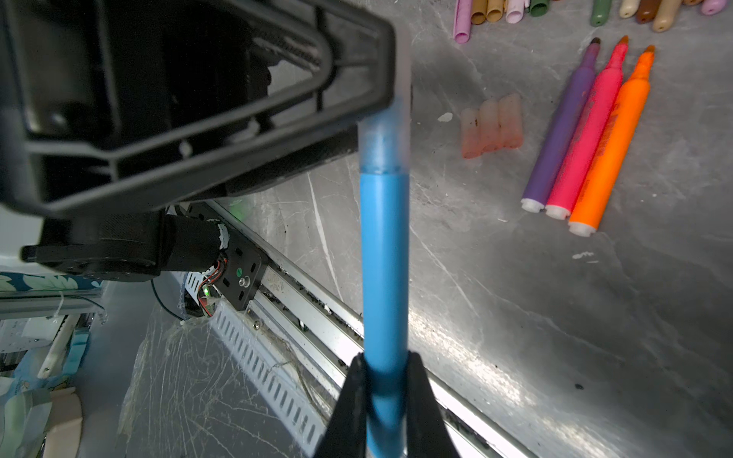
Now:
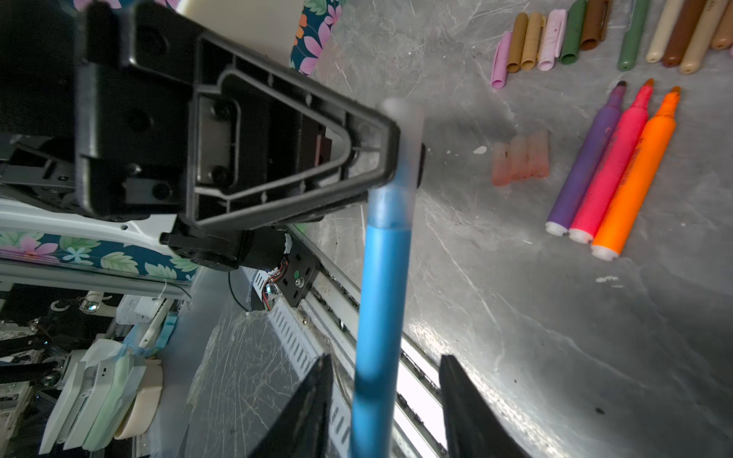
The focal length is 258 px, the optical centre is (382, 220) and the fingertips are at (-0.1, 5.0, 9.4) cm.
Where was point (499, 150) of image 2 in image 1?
[468, 118]
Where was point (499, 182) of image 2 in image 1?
[469, 154]
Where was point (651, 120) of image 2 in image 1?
[627, 82]
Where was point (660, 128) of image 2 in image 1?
[636, 92]
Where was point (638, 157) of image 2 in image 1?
[615, 124]
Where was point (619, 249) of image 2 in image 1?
[596, 224]
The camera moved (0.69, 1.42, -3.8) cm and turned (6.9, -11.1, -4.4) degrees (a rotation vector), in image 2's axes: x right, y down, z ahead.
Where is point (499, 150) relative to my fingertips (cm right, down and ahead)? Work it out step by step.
In image 1: (468, 118)
Lens distortion: small
With the camera's turn undone = (468, 118) rotated by (-6.9, 11.1, 4.4) degrees = (530, 154)
Parallax in x = 530 - 499 = 31 px
Pixels from centre = 530 - 382 = 148 px
Depth = (focal length * move right - pixels from centre * move ahead) / parallax = (258 * 0.69 - 148 * (-3.8)) / 31 = (178.02 - (-562.4)) / 31 = 740.42 / 31 = 23.9 cm
Right of the camera ~ 10.8 cm
Down from the camera ~ -6.1 cm
From the fingertips = (right, down, depth) - fingertips = (10.8, -6.1, 23.9) - (-0.1, 5.0, 9.4) = (10.9, -11.1, 14.5) cm
Would the fingertips close on that exact spot? no
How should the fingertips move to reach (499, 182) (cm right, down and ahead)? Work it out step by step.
In image 1: (469, 154)
Lens distortion: small
With the camera's turn undone = (469, 154) rotated by (-6.9, 11.1, 4.4) degrees = (531, 191)
Parallax in x = 531 - 499 = 32 px
Pixels from centre = 531 - 382 = 149 px
Depth = (focal length * move right - pixels from centre * move ahead) / parallax = (258 * 0.69 - 149 * (-3.8)) / 32 = (178.02 - (-566.2)) / 32 = 744.22 / 32 = 23.3 cm
Right of the camera = (x - centre x) * depth / focal length = (499 - 382) * 23.3 / 258 = 10.6 cm
Down from the camera = (y - centre y) * depth / focal length = (182 - 220) * 23.3 / 258 = -3.4 cm
From the fingertips = (right, down, depth) - fingertips = (10.6, -3.4, 23.3) - (-0.1, 5.0, 9.4) = (10.7, -8.4, 13.9) cm
Would the fingertips close on that exact spot? no
